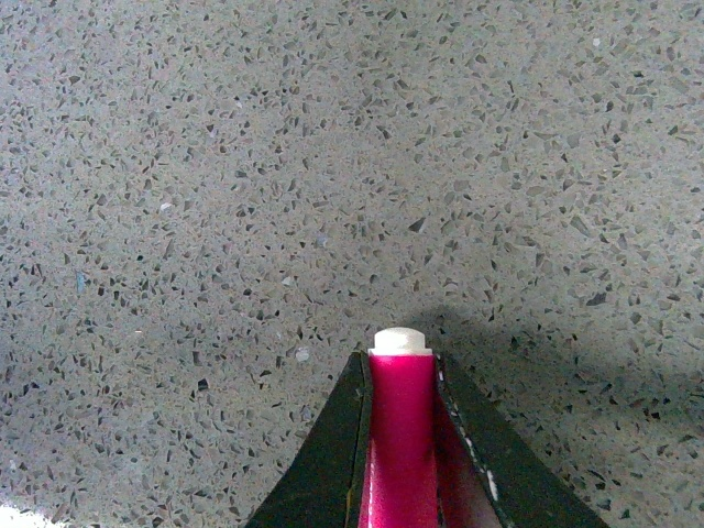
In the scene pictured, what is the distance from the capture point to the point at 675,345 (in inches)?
3.80

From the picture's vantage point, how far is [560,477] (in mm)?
95

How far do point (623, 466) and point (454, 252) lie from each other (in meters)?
0.060

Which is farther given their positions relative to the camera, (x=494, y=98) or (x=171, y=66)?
(x=171, y=66)

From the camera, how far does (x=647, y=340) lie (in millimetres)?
98

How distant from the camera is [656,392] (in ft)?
0.313

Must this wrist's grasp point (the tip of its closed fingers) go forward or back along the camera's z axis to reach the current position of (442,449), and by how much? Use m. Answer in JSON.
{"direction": "back", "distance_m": 0.024}

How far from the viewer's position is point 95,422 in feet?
0.389

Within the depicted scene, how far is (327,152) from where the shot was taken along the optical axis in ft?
0.396

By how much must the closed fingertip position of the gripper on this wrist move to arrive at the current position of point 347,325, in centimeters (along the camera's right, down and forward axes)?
(-0.9, -0.8, 1.0)

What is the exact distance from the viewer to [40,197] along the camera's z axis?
13.6 centimetres

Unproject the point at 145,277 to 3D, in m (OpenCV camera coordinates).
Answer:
(-0.059, 0.002, 0.124)

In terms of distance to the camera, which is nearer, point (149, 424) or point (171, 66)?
point (149, 424)

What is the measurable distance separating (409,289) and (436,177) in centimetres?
3.0

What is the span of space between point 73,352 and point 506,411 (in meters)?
0.118

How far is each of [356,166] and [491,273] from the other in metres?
0.045

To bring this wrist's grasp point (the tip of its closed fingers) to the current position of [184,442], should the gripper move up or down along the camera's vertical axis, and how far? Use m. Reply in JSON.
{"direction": "down", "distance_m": 0.022}

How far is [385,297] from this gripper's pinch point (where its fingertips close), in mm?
18

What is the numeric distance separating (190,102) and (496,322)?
108 mm

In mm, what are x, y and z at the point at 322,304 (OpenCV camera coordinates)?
(-8, 9, 113)

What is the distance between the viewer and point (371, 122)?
0.120 metres

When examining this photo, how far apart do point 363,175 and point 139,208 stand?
0.220 feet

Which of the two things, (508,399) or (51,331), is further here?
(51,331)

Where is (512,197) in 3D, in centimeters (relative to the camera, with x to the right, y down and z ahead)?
(4.0, -1.8, 10.9)

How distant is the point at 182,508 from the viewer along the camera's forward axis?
11.0 cm
